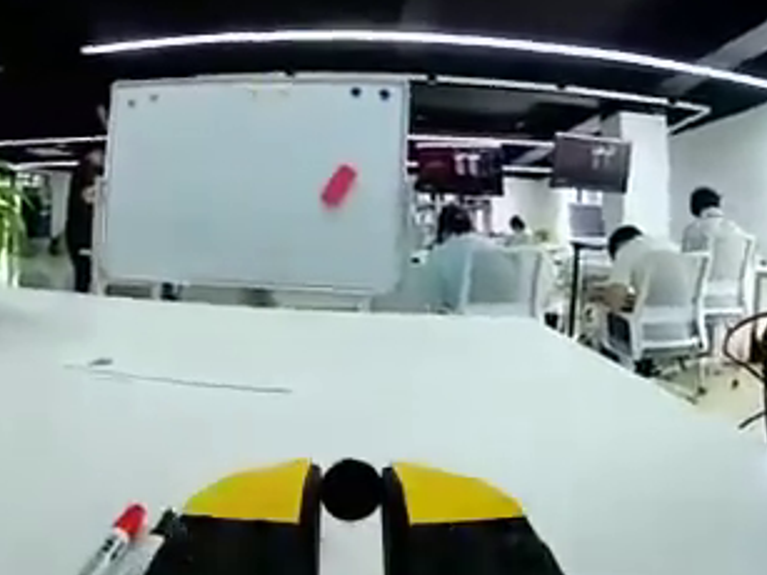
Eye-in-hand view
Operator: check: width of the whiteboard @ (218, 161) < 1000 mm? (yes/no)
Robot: Yes
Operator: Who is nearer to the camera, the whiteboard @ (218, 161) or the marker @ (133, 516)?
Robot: The marker, I think.
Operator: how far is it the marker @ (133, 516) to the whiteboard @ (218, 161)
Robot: Looks like 1.288 m.
